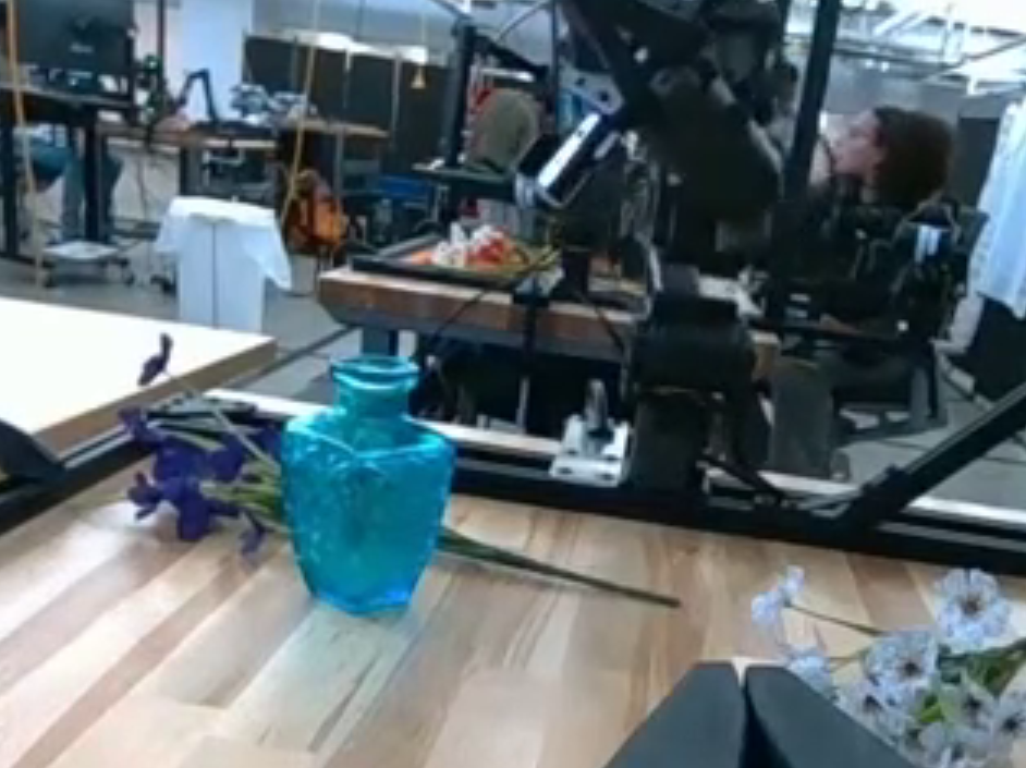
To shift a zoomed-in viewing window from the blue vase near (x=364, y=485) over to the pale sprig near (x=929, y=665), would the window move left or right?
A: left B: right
B

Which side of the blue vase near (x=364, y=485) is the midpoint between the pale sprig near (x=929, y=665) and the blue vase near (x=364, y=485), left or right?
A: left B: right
B

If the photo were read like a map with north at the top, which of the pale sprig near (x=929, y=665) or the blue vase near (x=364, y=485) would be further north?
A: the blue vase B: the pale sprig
A

